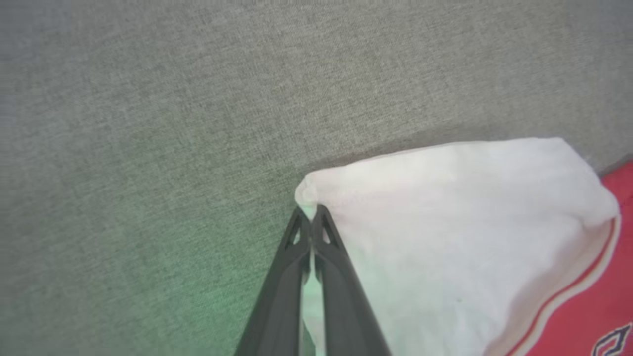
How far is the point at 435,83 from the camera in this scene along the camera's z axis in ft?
0.46

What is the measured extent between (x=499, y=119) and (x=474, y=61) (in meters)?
0.04

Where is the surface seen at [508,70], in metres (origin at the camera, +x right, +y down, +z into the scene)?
(0.122, -0.062, 0.148)

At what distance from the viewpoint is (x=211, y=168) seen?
0.12 m

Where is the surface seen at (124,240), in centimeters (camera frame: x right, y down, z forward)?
(-9.4, 3.5, 11.7)

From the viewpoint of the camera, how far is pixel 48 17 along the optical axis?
121 mm

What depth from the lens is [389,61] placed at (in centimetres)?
13.8

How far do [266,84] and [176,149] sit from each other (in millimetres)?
57

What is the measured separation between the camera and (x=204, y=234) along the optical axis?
12.2cm

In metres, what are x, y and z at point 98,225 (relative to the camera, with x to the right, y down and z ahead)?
(-0.107, 0.027, 0.116)

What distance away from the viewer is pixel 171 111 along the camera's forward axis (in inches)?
4.87

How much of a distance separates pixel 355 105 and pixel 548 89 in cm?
13.2

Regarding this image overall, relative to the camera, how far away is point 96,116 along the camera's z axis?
4.71 inches

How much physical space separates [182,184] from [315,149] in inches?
2.76

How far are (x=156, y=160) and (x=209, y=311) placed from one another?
0.266 ft

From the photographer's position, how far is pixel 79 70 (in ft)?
0.40

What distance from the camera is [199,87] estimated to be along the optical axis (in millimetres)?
126

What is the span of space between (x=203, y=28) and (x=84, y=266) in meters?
0.14
